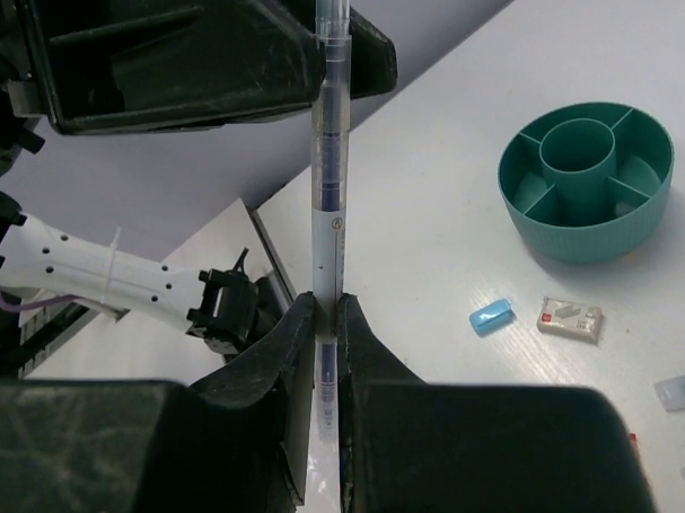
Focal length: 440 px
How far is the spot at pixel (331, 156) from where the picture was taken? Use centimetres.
11.8 centimeters
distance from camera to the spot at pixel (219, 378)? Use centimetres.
8.0 centimeters
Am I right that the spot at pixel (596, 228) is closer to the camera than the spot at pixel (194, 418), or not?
No
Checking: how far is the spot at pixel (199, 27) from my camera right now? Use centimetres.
10.4 centimeters
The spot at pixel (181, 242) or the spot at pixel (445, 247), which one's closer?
The spot at pixel (445, 247)
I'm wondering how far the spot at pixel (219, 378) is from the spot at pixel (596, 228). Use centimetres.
38.8 centimeters
